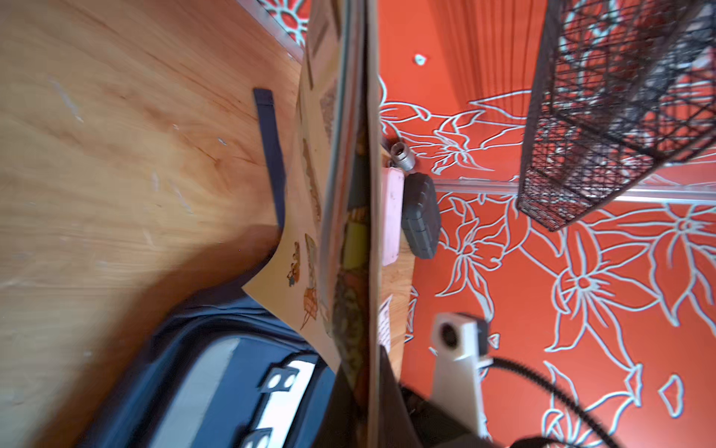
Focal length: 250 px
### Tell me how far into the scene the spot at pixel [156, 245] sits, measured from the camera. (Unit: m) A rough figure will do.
0.21

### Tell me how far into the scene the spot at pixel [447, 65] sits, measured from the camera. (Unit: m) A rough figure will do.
0.35

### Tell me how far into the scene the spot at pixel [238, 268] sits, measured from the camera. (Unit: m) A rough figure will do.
0.28

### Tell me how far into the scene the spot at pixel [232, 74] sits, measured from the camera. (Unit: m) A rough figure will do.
0.26

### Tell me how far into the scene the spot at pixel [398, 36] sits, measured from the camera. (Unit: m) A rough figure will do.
0.32

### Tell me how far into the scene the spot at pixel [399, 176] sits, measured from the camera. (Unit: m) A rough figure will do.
0.58

